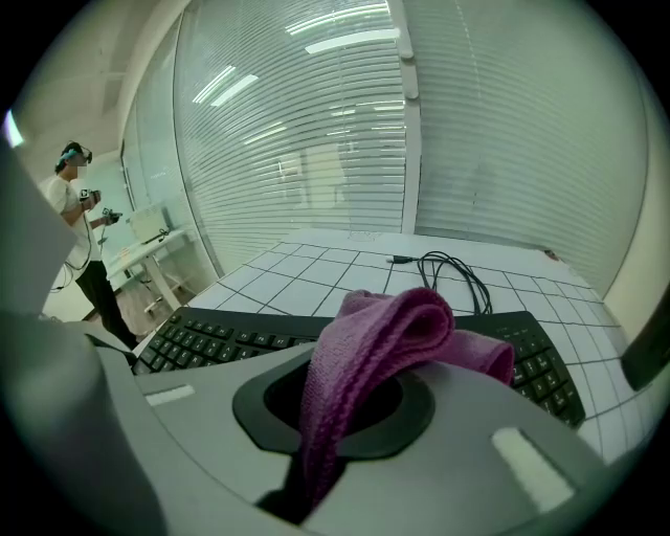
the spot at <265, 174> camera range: 48.6 centimetres
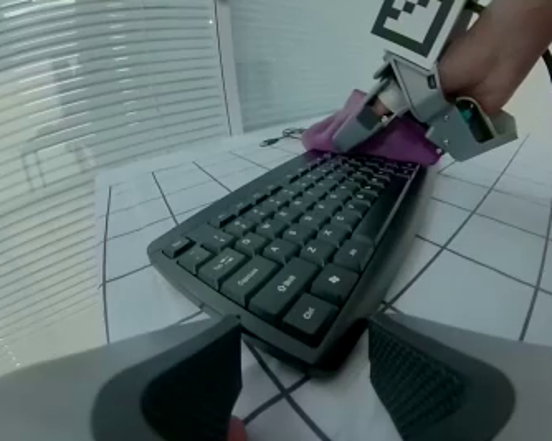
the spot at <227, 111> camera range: 58.0 centimetres
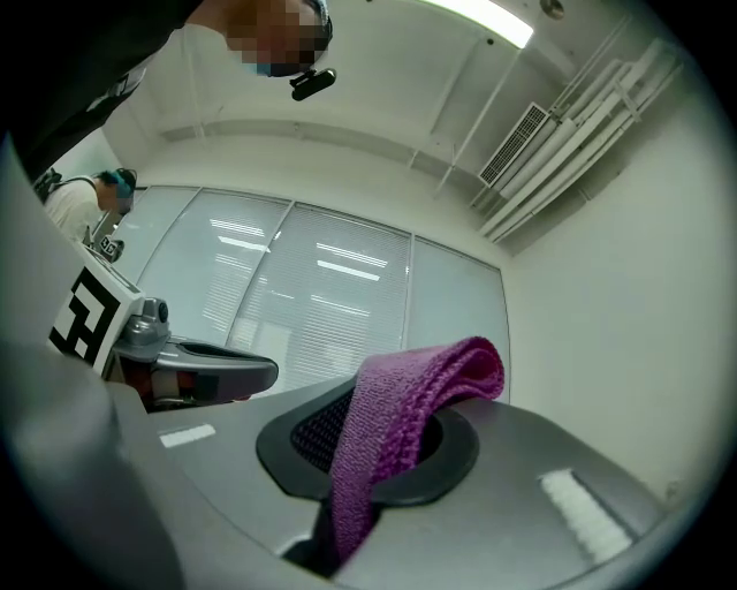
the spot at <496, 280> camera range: 154.8 centimetres
